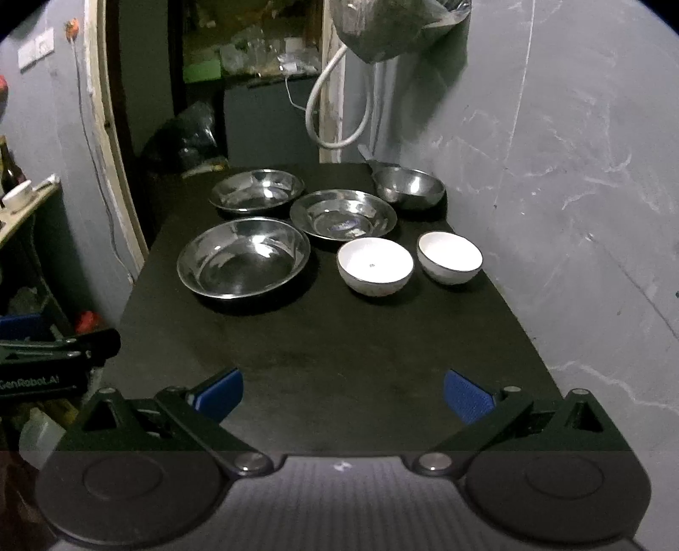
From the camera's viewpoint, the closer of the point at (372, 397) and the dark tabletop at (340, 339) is the point at (372, 397).
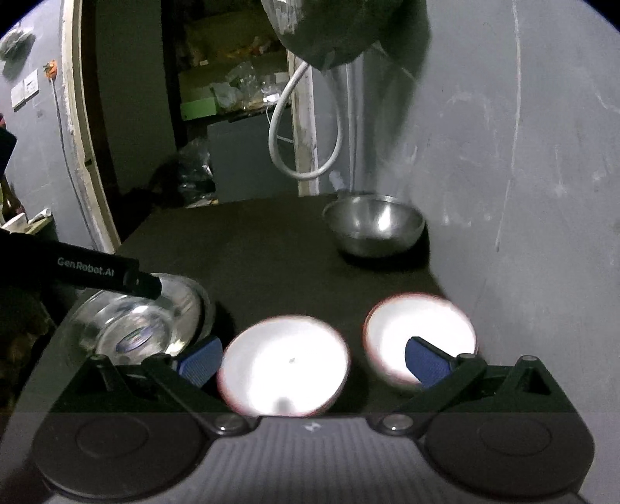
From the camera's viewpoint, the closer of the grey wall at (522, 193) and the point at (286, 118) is the grey wall at (522, 193).
